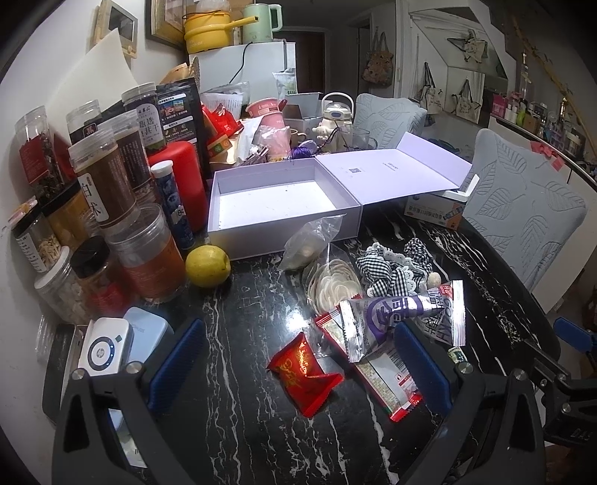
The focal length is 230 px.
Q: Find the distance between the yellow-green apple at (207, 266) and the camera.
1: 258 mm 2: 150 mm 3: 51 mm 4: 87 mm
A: 1: 258 mm
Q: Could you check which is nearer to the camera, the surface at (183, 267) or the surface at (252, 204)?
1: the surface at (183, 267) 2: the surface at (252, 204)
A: 1: the surface at (183, 267)
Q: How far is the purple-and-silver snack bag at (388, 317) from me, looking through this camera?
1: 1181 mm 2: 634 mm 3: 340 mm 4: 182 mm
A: 4: 182 mm
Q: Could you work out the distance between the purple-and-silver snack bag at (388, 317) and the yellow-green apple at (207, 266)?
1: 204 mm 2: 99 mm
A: 1: 204 mm
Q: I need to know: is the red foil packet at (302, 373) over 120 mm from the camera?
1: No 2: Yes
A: 2: Yes
